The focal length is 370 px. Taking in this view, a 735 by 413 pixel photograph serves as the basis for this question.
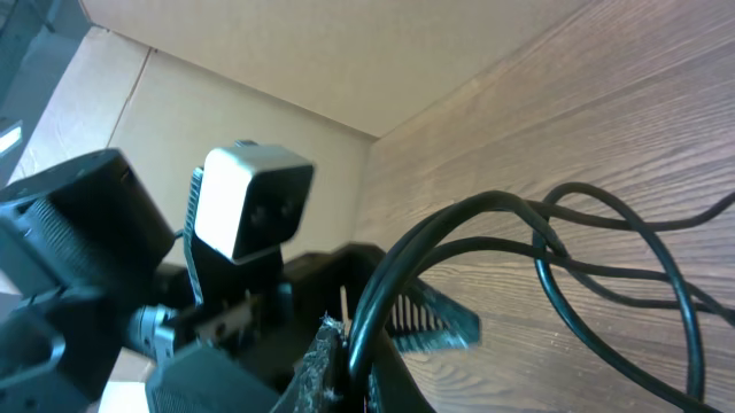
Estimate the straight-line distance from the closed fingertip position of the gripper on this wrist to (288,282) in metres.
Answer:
0.090

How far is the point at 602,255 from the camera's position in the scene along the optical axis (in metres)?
0.412

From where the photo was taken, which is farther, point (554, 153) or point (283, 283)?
point (554, 153)

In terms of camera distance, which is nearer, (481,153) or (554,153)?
(554,153)

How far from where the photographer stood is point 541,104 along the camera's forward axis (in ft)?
1.821

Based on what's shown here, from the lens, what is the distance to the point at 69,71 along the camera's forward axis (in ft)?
2.994

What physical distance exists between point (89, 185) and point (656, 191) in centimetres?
47.2

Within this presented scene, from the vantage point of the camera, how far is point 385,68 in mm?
776

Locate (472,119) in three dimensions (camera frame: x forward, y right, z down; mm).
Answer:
(704, 205, -160)

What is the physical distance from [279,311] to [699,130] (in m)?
0.426

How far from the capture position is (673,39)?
40.4cm

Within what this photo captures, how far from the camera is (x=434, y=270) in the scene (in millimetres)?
690

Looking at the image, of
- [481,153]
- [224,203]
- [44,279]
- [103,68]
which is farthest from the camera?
[103,68]

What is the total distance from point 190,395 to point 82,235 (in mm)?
102

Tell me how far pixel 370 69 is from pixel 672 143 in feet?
1.839

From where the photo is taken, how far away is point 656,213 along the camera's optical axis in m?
0.372

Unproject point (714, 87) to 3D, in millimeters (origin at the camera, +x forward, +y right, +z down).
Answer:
(357, 338, -113)

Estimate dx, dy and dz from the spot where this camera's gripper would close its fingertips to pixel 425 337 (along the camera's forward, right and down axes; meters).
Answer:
(0.103, 0.033, 0.036)

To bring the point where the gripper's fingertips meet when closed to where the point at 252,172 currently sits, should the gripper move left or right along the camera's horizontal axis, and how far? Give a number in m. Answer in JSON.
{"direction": "left", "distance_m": 0.041}

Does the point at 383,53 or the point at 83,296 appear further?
the point at 383,53

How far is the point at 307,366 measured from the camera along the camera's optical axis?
0.070m

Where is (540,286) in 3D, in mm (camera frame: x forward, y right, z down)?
(474, 225, 104)

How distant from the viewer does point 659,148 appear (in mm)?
387

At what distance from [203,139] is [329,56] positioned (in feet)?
1.451

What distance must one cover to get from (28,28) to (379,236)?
3180 mm

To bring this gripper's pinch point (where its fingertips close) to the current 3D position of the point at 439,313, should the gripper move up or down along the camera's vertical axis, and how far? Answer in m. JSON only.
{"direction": "down", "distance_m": 0.021}

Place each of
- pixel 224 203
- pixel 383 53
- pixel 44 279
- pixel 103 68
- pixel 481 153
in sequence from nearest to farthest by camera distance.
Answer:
pixel 224 203 → pixel 44 279 → pixel 481 153 → pixel 383 53 → pixel 103 68
